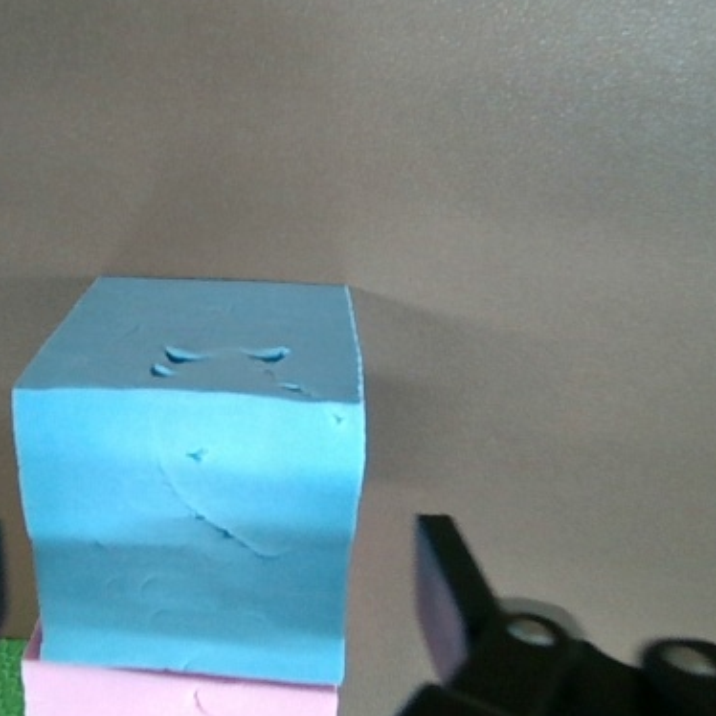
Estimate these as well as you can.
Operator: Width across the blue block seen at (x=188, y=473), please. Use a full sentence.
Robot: Width-wise, the blue block seen at (x=188, y=473) comes in at 5.9 cm.
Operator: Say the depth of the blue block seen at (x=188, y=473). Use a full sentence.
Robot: The distance between the lens and the blue block seen at (x=188, y=473) is 12.5 cm.
